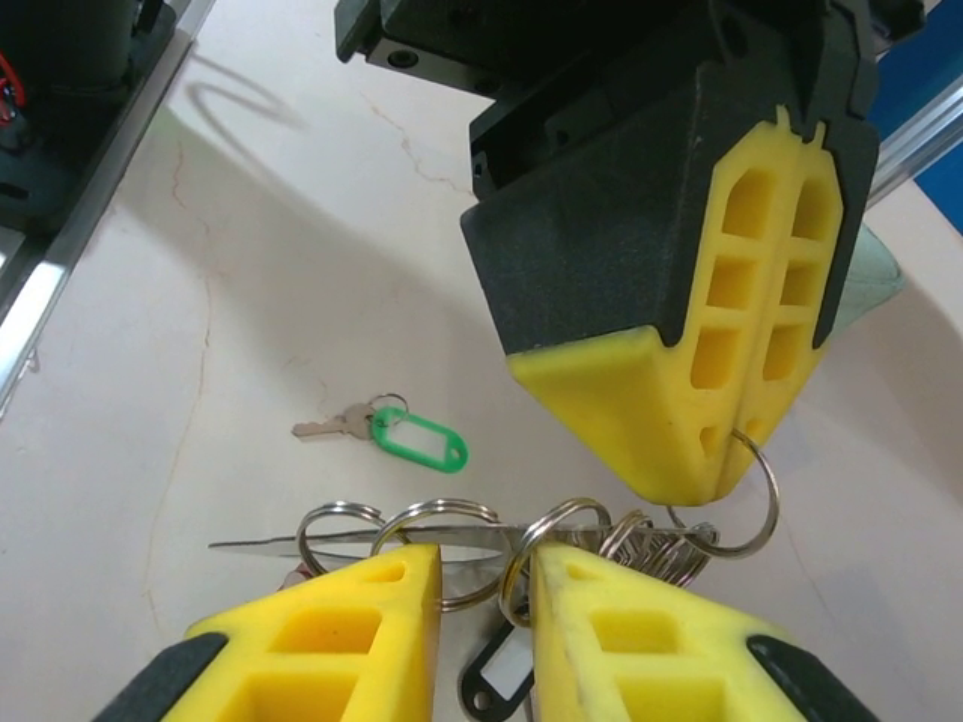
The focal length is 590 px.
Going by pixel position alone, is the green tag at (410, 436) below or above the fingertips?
Above
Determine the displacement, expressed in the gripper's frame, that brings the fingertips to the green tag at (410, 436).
1.3 inches left; 3.1 inches down; 6.0 inches forward
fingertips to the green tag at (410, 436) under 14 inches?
Yes
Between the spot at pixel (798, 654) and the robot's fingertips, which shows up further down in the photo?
The spot at pixel (798, 654)
